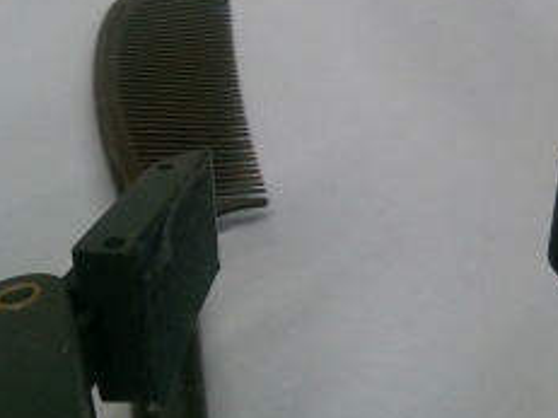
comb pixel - [177, 107]
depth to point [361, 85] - 22 cm
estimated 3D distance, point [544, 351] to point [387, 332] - 6 cm
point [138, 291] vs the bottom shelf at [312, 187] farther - No bottom shelf visible
